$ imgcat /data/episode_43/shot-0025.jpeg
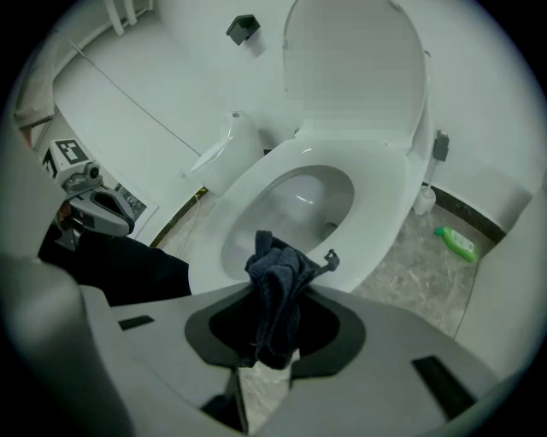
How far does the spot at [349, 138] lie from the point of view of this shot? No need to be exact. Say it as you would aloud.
Ten inches
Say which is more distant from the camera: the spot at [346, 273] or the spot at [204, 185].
The spot at [204, 185]
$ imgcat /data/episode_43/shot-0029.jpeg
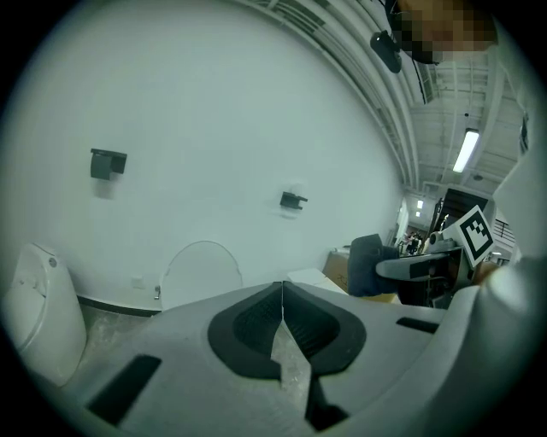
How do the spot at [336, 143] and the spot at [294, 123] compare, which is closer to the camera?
The spot at [294, 123]
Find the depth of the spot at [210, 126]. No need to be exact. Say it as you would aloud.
Twenty-two inches
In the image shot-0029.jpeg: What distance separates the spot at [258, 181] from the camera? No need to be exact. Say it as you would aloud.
Thirty-two inches
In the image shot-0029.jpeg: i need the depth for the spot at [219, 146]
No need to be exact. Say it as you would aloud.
Twenty-five inches
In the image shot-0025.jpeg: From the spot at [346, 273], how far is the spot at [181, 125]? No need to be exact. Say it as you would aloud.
Seventy-five inches
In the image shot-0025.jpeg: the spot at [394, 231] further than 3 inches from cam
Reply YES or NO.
YES
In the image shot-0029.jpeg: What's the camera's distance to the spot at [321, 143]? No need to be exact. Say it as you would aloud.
Thirty-eight inches
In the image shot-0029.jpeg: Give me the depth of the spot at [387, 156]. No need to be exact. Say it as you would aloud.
Sixty-nine inches
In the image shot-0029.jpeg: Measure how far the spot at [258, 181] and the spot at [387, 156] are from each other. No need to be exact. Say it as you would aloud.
Ninety-six inches
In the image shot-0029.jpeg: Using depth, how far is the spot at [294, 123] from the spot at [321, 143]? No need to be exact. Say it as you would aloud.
Twelve inches
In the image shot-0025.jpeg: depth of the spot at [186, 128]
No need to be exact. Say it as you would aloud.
Forty-five inches
